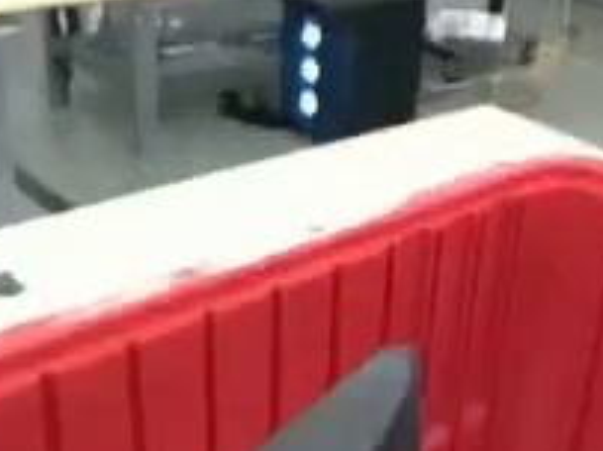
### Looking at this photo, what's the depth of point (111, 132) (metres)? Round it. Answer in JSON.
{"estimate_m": 3.17}

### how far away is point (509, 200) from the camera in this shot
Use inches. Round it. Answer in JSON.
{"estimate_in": 18}

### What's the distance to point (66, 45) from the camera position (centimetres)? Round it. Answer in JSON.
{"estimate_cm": 338}

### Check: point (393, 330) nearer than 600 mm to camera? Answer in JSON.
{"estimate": true}

